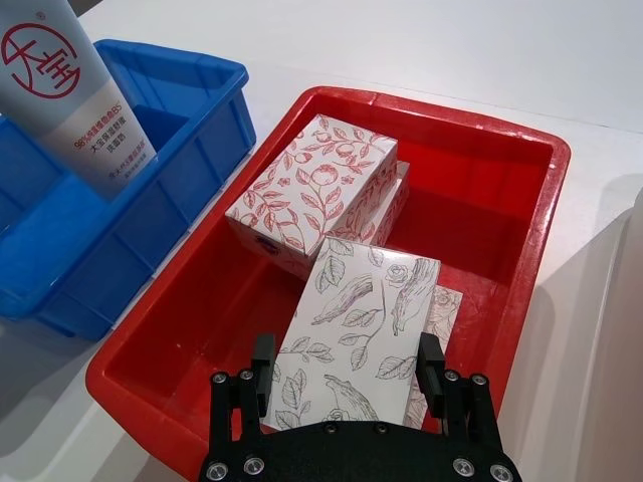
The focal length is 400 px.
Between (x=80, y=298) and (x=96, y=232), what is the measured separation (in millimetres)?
48

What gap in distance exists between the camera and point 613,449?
0.700 feet

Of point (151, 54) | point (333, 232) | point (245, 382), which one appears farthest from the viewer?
point (151, 54)

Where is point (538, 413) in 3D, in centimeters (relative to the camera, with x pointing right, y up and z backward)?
(13.5, -10.7, -24.6)

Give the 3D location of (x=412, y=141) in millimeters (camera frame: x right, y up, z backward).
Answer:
(65, 75, -289)

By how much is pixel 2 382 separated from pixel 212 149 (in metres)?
0.24

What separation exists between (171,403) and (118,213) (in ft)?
0.43

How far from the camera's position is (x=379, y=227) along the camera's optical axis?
0.872 ft

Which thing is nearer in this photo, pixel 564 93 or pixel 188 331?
pixel 188 331

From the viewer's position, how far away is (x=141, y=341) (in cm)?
22.6

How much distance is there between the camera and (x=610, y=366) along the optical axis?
0.24m

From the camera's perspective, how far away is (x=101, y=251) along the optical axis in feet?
0.84

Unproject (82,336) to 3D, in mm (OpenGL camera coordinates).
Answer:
(-170, -66, -277)

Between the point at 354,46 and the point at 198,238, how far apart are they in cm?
33.8

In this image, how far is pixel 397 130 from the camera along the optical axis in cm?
28.7

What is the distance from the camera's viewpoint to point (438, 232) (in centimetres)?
30.8

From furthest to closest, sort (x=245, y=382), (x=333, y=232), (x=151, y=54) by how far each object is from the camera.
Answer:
(x=151, y=54) → (x=333, y=232) → (x=245, y=382)

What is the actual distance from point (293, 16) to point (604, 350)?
0.50m

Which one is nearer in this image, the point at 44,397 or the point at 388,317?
the point at 388,317

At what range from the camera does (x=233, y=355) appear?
0.28 m

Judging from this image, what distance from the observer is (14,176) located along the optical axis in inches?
14.34

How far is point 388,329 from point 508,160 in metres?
0.16

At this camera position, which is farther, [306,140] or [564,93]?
[564,93]
